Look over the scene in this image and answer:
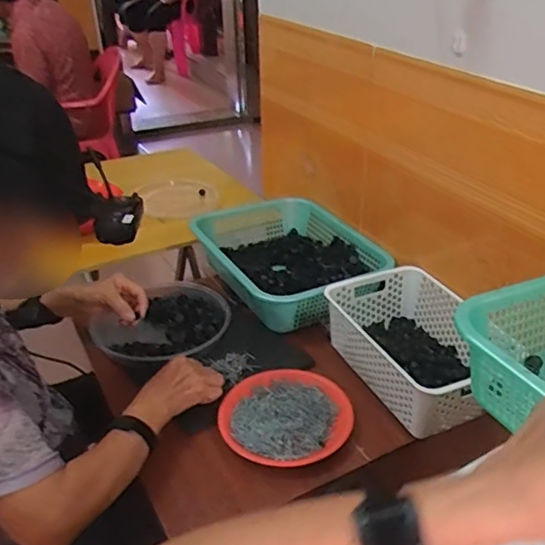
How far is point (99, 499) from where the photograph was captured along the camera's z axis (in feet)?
2.156

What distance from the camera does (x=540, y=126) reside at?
76.8 cm

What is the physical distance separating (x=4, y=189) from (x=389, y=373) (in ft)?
1.856

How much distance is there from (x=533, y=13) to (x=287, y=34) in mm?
827

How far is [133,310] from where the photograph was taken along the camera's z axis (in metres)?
0.991

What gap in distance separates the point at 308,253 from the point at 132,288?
0.434 metres

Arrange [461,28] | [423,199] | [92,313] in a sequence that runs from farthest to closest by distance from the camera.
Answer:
[423,199], [92,313], [461,28]

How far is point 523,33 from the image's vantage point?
760mm

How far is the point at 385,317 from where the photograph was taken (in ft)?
3.505

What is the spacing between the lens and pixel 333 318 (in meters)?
0.973

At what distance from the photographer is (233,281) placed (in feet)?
3.731

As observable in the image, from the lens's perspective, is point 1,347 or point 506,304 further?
point 1,347

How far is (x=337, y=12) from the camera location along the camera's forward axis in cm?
148.9

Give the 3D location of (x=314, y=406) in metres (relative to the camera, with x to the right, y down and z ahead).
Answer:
(0.065, 0.204, 0.861)

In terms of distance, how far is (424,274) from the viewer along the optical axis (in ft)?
3.407

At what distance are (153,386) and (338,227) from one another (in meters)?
0.612

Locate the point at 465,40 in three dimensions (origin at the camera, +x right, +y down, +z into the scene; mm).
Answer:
(290, -347, 855)

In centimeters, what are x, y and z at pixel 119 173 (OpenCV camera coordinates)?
(-39.6, -25.7, 158.8)

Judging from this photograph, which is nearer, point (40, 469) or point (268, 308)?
point (40, 469)

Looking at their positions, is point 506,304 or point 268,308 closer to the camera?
point 506,304

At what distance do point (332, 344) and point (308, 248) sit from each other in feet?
1.183

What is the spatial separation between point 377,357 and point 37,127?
548mm

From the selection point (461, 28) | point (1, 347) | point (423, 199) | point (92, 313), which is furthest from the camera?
point (423, 199)
